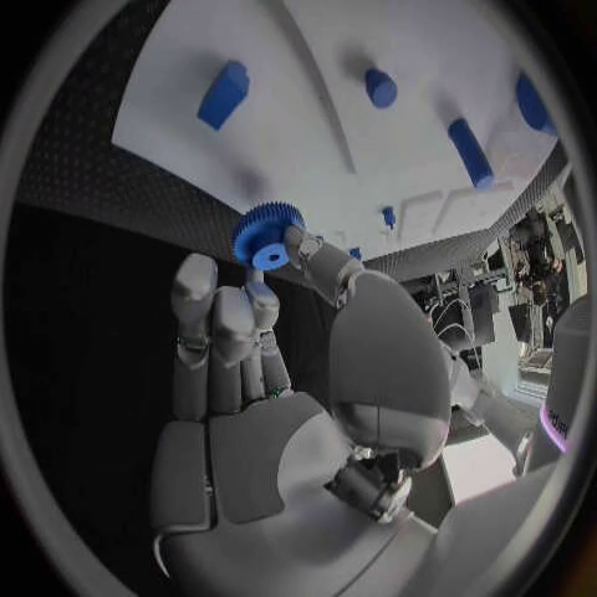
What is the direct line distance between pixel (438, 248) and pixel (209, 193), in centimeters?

approx 45.6 centimeters

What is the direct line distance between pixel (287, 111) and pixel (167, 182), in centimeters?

approx 10.9 centimeters

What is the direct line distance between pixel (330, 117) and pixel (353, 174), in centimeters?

approx 5.6 centimeters

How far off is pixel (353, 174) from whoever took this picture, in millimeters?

I'd say 128 millimeters.

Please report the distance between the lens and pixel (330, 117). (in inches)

3.2 inches or so.

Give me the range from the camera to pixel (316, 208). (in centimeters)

17.3 centimeters from the camera.

